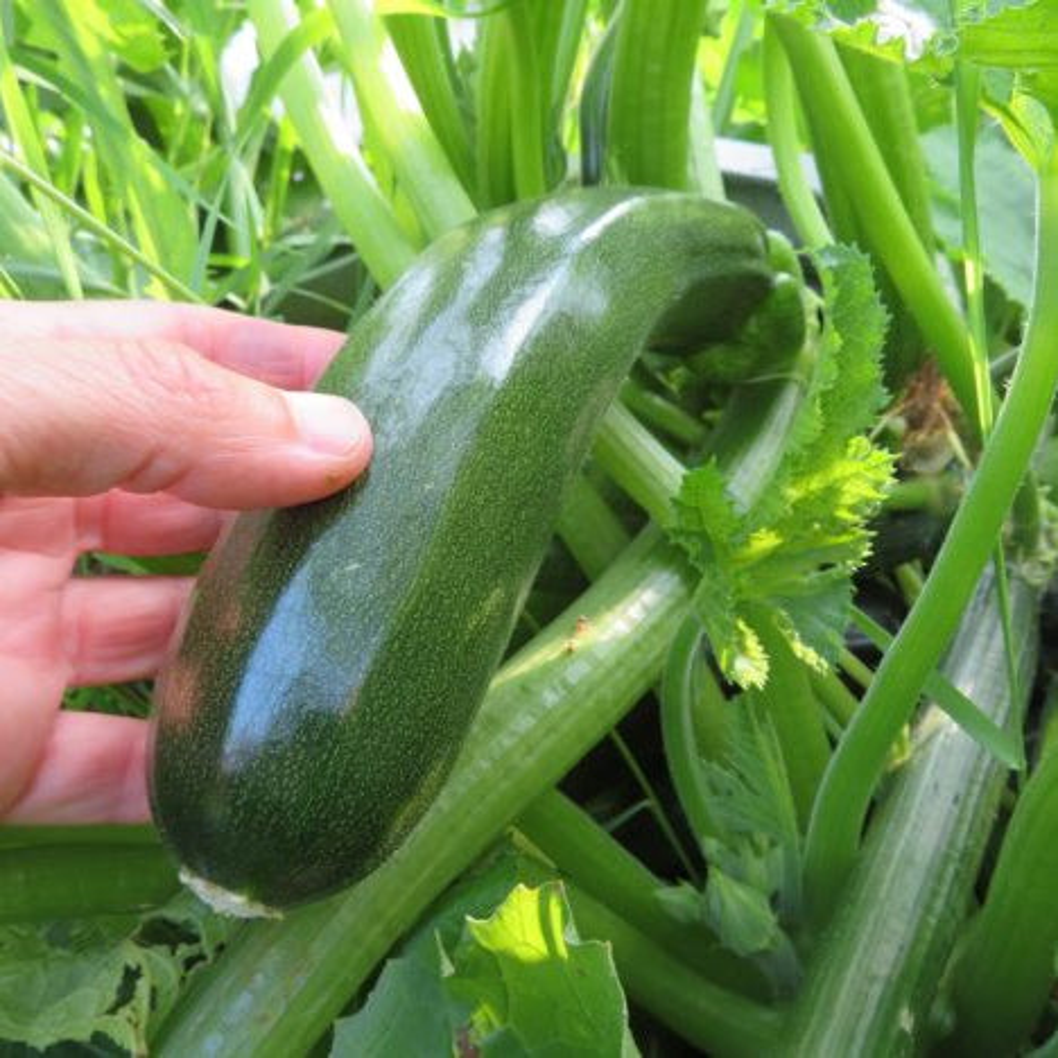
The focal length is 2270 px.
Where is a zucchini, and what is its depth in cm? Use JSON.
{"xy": [421, 534], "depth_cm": 47.4}
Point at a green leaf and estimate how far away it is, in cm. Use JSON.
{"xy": [796, 500], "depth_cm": 49.6}
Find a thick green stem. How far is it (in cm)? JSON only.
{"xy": [878, 197], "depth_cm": 60.8}
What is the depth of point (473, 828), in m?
0.52
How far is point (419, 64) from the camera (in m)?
0.61
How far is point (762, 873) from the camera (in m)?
0.52
